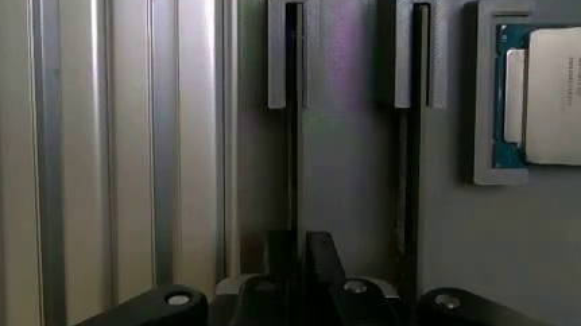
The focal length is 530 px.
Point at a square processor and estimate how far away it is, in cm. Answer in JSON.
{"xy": [580, 89], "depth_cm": 16.0}
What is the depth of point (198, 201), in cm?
18.4
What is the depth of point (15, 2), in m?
0.180
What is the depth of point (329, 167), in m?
0.176
